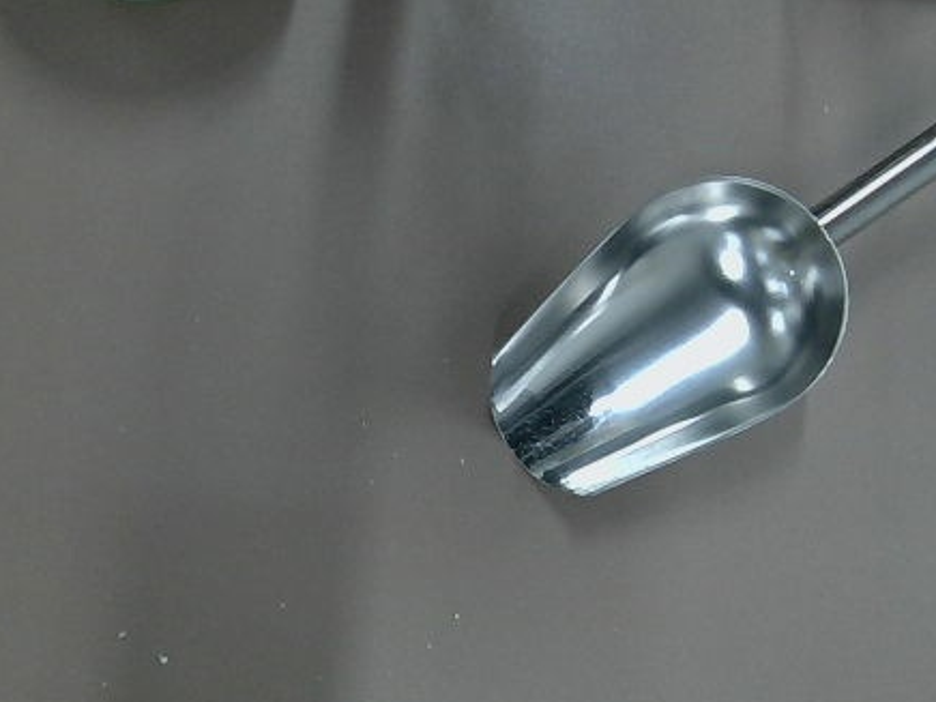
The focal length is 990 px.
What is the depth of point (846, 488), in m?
0.419
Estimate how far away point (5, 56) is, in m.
0.430
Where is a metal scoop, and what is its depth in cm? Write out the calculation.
Pixel: (700, 320)
Edges: (716, 179), (819, 375)
Size in the image = sqrt((819 - 716)^2 + (375 - 179)^2) = 221 px
True size ≈ 8.7 cm
Distance = focal length * true size / size in the image = 990 * 8.7 / 221 = 39.0 cm
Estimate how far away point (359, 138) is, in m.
0.432
